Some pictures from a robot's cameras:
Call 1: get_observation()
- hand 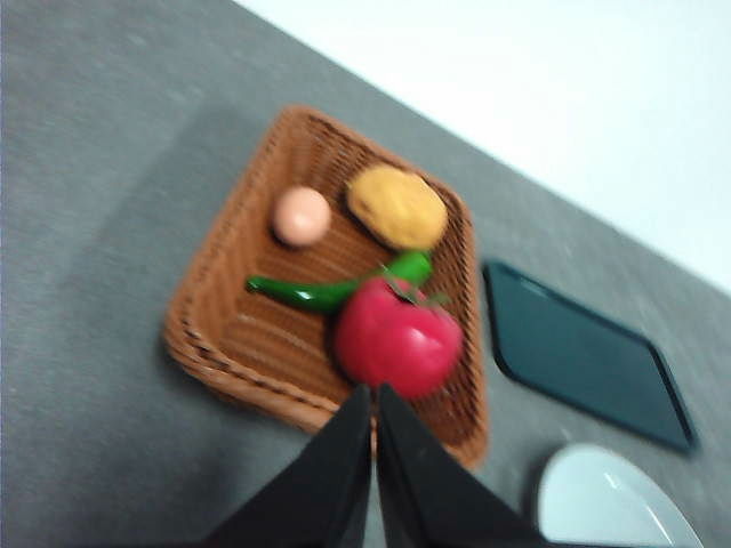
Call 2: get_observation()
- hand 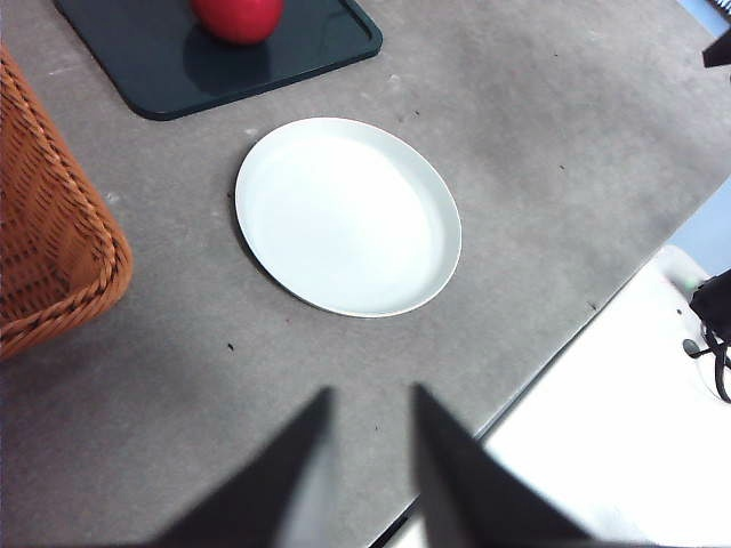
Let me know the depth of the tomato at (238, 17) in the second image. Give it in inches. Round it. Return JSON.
{"result_in": 17}
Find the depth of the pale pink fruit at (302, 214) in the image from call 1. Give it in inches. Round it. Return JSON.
{"result_in": 15}
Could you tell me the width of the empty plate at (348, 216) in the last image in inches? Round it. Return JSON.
{"result_in": 7}
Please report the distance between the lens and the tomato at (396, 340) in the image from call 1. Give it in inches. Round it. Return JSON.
{"result_in": 12}
